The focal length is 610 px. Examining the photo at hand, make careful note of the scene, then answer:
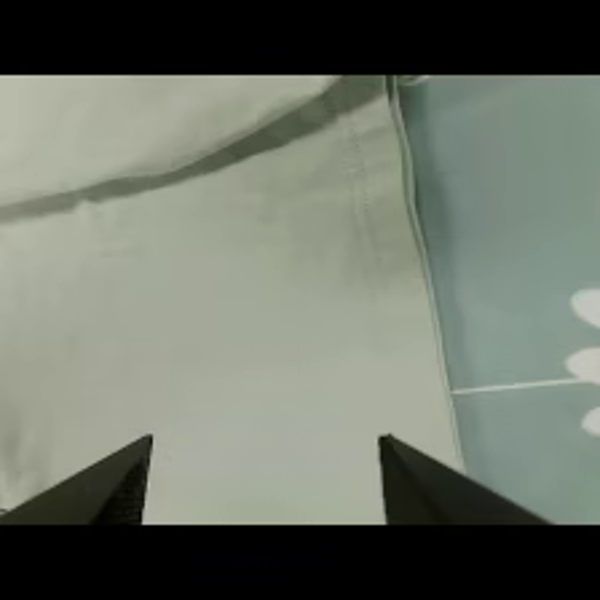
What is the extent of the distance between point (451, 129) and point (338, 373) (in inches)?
4.06

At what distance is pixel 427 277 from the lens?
0.736 ft

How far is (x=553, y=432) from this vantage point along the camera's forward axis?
213 mm

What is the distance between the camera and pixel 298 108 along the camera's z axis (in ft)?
0.77

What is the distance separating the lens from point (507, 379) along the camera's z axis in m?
0.22

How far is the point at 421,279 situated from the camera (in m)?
0.23

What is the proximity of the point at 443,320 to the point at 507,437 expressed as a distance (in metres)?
0.05

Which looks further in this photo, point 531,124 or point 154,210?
point 154,210

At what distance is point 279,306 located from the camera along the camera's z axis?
0.26 meters

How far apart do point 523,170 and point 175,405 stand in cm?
19.4

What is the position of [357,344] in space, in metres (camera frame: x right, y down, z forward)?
(0.039, 0.004, 0.247)

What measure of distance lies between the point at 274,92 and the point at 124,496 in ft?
0.53

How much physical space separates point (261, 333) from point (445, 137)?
112 millimetres

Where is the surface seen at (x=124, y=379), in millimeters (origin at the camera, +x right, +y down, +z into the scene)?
(-73, 24, 330)

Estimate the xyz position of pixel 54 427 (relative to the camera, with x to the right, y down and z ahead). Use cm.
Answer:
(-12.6, 5.7, 37.6)

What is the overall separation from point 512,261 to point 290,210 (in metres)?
0.09

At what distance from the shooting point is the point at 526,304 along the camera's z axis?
0.21 metres

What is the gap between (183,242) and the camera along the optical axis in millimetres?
284

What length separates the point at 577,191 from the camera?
19.0 centimetres

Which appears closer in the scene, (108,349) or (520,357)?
(520,357)

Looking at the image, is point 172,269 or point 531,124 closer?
point 531,124
